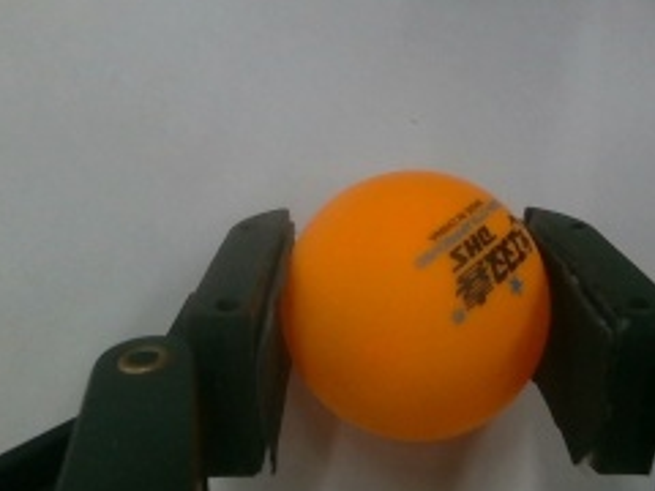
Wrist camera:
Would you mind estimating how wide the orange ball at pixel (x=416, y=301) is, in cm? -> 3.3 cm
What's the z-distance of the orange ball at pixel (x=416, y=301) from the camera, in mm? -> 64 mm
